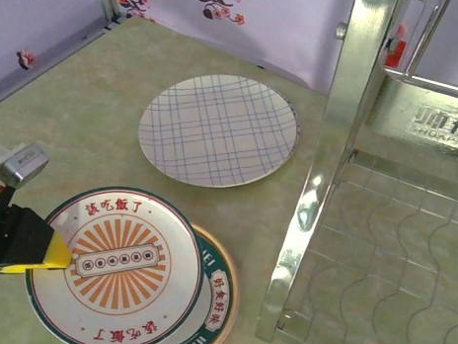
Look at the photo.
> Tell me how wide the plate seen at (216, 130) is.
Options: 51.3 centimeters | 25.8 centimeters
25.8 centimeters
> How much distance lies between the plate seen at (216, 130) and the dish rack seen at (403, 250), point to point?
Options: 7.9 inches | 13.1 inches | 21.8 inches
13.1 inches
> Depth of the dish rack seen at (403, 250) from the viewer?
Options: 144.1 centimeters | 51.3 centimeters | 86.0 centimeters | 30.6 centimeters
51.3 centimeters
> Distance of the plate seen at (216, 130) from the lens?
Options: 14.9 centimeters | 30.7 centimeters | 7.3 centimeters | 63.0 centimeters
63.0 centimeters
